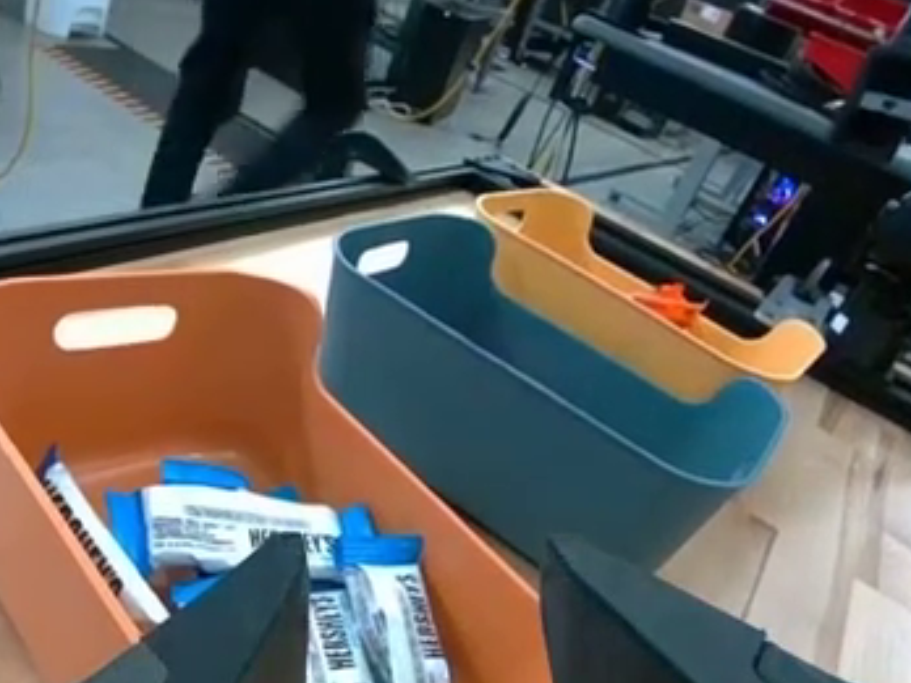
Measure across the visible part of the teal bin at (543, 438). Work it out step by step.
Real size ≈ 17.8 cm
Edges: (330, 291), (715, 509)
Apparent size = √((715 − 330)² + (509 − 291)²) = 442 px
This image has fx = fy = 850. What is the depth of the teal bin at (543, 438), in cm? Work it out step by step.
Distance from the camera = focal length × real size ÷ apparent size = 850 × 17.8 ÷ 442 = 34.2 cm
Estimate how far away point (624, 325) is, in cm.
44.4
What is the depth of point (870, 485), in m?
0.55
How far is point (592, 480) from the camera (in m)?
0.33
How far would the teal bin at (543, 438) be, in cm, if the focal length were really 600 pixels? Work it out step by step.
Distance from the camera = focal length × real size ÷ apparent size = 600 × 17.8 ÷ 442 = 24.2 cm
